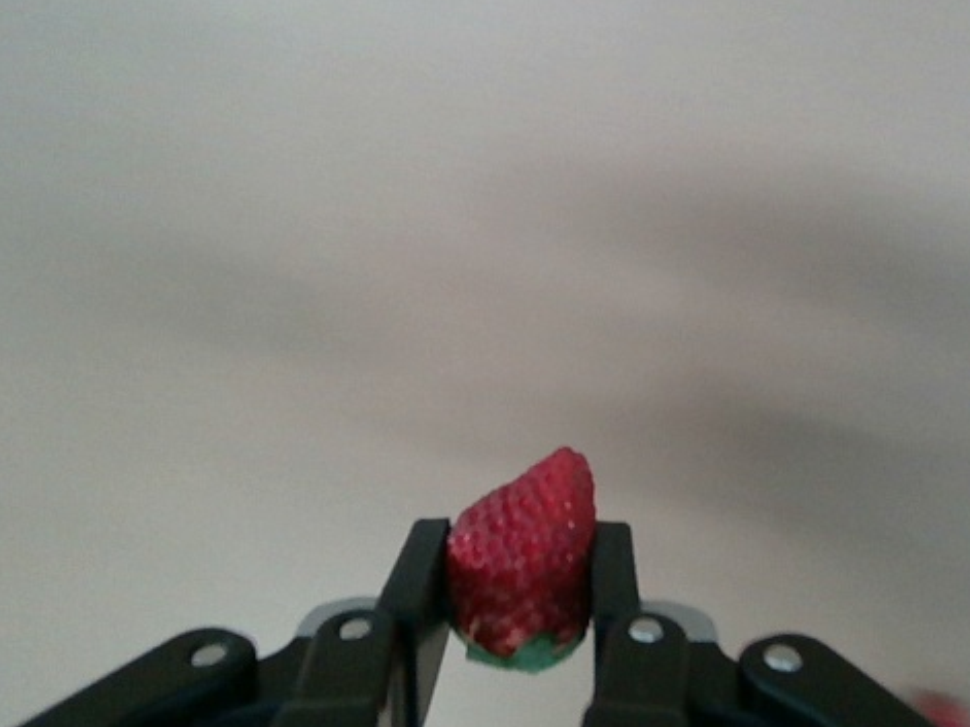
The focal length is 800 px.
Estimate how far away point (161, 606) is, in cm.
35.4
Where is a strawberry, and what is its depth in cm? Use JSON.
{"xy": [520, 544], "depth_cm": 14.1}
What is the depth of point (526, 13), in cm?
26.3
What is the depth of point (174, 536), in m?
0.342
